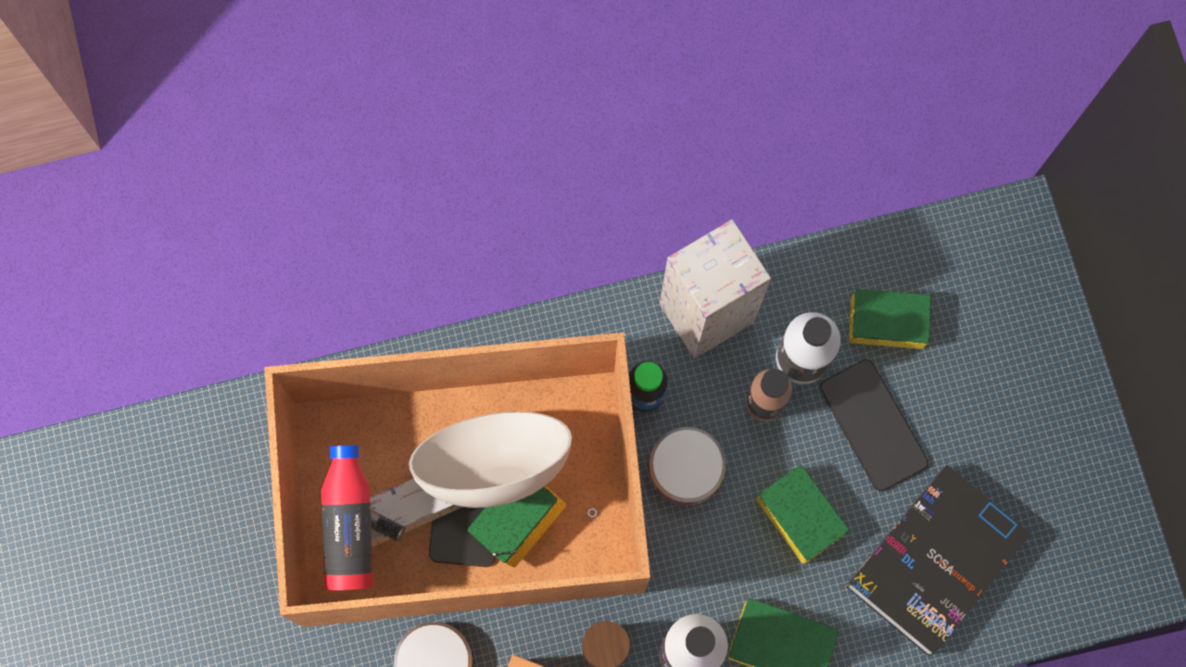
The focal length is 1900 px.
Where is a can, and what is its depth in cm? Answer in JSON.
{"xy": [687, 466], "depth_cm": 211.1}
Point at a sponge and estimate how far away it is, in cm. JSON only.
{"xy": [801, 514], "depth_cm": 209.6}
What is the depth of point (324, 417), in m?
2.152
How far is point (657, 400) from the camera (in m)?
2.109
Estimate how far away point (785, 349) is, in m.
2.092
